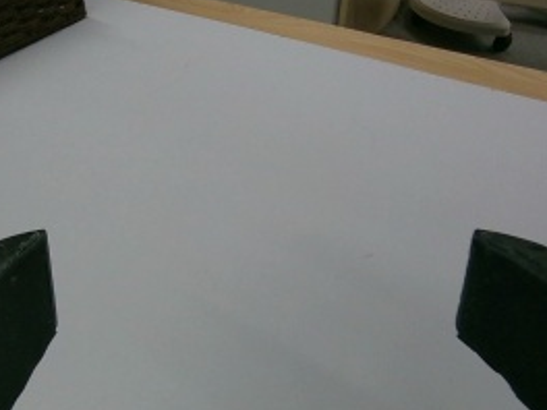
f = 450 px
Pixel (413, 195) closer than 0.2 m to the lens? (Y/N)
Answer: N
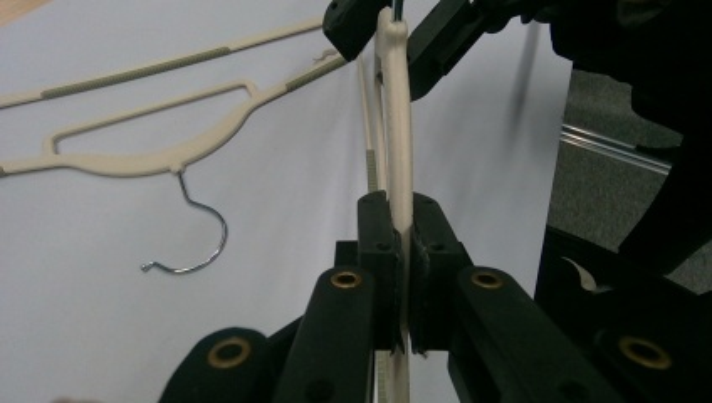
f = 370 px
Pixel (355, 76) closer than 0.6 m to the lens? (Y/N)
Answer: Y
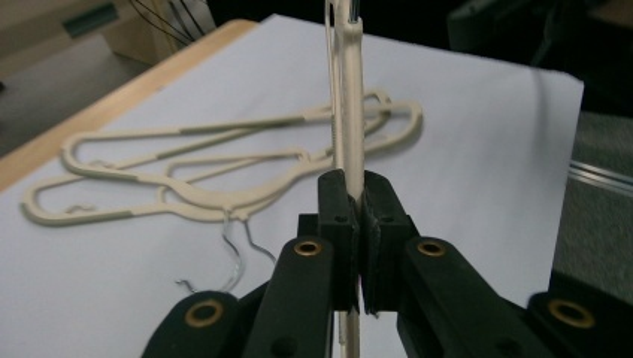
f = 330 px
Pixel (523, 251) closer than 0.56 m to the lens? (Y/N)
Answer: Y
